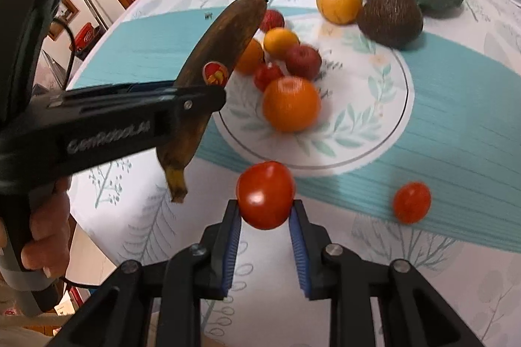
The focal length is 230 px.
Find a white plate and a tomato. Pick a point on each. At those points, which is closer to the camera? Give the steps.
White plate: at (368, 129), depth ≈ 17.6 cm
Tomato: at (265, 194), depth ≈ 11.1 cm
Depths: 11.1 < 17.6
Answer: tomato
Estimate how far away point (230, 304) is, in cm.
14.5
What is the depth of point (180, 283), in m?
0.060
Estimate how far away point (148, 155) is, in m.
0.220
